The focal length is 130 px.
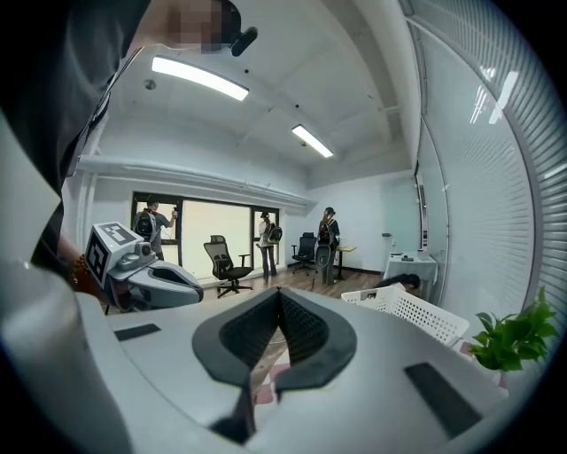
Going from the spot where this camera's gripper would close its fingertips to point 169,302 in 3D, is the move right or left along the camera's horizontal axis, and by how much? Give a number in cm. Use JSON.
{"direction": "left", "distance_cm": 14.1}

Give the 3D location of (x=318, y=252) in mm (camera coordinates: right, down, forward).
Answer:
(752, 566, 2691)

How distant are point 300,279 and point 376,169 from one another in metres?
3.487

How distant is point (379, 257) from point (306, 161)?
3614mm

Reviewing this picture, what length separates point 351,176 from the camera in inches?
138.47

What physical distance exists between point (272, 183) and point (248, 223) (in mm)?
1258

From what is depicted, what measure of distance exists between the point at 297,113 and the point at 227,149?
1.671m

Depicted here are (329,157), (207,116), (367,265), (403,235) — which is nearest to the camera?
(207,116)

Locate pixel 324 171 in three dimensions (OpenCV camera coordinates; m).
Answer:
(1.407, -1.775, 4.152)

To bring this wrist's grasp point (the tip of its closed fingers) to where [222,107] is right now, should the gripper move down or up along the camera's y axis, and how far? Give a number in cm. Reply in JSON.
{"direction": "up", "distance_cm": 226.6}

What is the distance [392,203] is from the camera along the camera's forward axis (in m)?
2.724

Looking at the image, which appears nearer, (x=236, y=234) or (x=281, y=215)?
(x=236, y=234)

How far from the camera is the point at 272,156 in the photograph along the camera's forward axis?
353.2 cm

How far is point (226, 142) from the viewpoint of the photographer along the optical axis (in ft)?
8.587

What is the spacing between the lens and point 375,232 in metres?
3.023

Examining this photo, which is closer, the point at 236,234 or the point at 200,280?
the point at 200,280

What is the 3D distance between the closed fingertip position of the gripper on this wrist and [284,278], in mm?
3234

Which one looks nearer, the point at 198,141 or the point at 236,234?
the point at 198,141

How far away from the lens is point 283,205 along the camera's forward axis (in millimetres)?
4013

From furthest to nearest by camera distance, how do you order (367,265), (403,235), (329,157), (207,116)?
(329,157), (367,265), (403,235), (207,116)

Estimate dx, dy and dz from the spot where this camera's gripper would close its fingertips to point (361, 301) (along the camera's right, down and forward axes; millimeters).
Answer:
(307, 237, 320)

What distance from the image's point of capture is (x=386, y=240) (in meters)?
2.804

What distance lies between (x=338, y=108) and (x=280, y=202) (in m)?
2.704

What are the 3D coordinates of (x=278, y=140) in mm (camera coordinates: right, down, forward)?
(-94, -2166, 3094)

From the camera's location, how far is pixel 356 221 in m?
3.381

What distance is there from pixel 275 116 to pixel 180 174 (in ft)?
6.943

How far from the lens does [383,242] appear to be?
112.84 inches
